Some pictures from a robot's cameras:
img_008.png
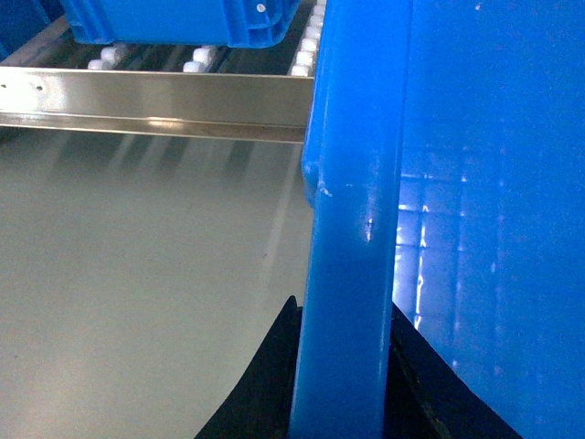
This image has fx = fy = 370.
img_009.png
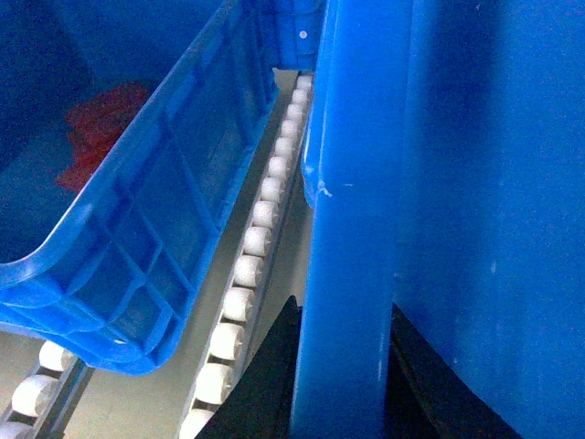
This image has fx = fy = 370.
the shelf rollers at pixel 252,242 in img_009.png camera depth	14.9 in
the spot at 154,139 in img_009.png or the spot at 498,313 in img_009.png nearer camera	the spot at 498,313 in img_009.png
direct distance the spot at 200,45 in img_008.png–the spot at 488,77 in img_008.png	16.8 in
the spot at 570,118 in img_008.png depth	8.6 in
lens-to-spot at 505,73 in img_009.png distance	9.1 in
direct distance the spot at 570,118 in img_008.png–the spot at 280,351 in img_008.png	9.3 in
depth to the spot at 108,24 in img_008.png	21.0 in
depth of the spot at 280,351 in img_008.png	2.9 in
